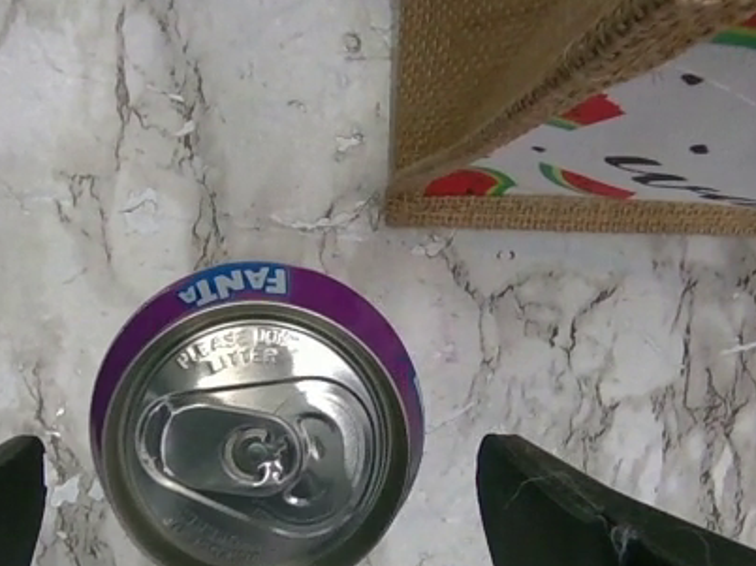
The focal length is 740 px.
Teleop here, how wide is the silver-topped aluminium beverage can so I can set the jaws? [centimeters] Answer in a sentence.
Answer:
I'd say 5.9 cm.
